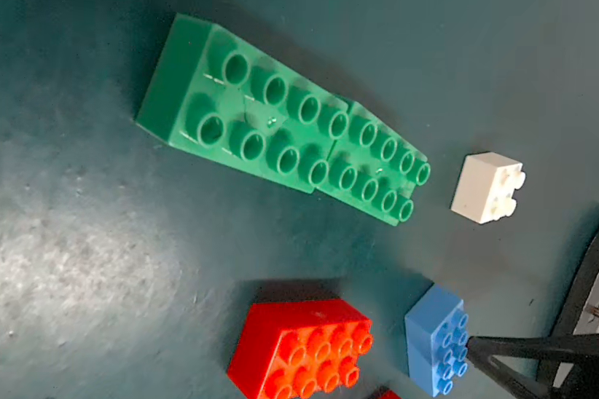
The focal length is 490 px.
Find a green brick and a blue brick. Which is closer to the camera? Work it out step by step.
Green brick: at (232, 108), depth ≈ 13.3 cm
Blue brick: at (436, 320), depth ≈ 28.1 cm
Depths: 13.3 < 28.1
Closer: green brick
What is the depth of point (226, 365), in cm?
19.8
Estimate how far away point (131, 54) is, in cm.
12.9
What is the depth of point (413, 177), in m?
0.199
